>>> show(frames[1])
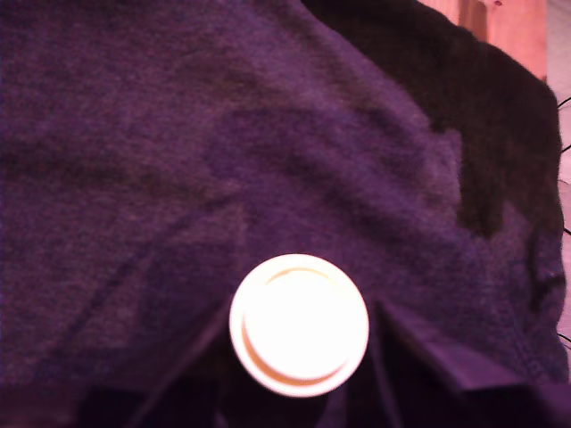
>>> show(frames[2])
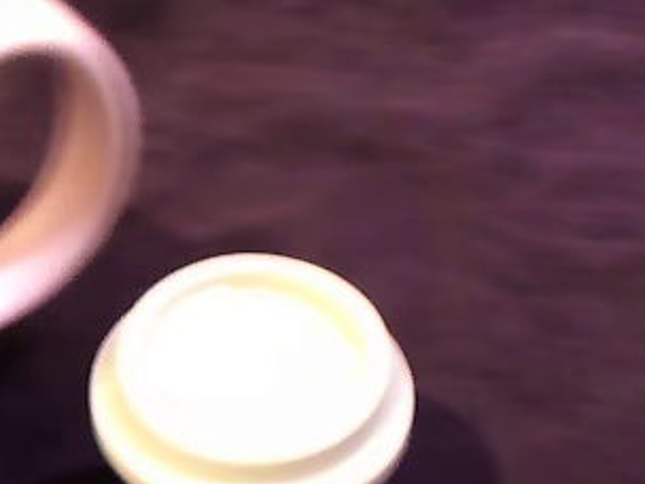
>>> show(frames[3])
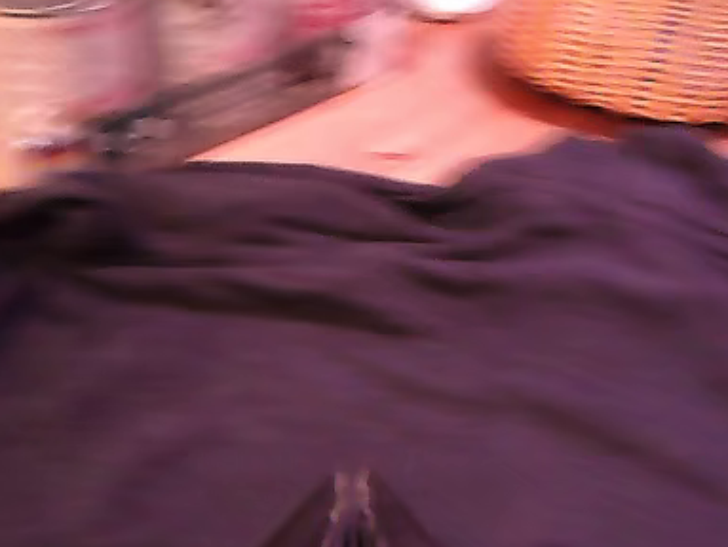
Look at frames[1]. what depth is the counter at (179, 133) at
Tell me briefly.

Somewhere near 0.164 meters.

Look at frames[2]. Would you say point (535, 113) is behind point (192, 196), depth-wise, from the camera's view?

Yes

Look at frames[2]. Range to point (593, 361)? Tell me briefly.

Estimated at 0.174 meters.

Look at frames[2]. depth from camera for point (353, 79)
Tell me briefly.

0.230 meters or so.

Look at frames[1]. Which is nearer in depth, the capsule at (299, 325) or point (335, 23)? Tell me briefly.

Looks like the capsule at (299, 325).

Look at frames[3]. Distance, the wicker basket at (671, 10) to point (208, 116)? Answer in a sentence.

The distance is about 0.303 meters.

